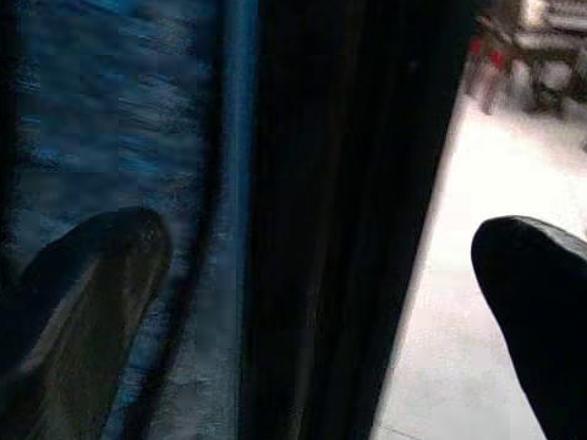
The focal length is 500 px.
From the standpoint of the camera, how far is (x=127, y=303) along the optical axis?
8.5cm

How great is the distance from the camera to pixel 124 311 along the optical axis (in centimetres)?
8.3

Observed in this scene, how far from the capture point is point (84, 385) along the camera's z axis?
69mm

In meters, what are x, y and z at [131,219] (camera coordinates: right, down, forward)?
(-0.030, 0.000, 0.090)

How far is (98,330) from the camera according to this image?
7.2cm

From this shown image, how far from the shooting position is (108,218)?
0.088 metres

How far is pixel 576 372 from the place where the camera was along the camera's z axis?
0.075 meters

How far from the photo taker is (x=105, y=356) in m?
0.076

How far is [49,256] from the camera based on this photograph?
74 millimetres

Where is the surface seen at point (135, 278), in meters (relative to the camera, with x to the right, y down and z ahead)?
(-0.028, 0.010, 0.087)

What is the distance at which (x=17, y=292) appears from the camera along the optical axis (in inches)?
2.60
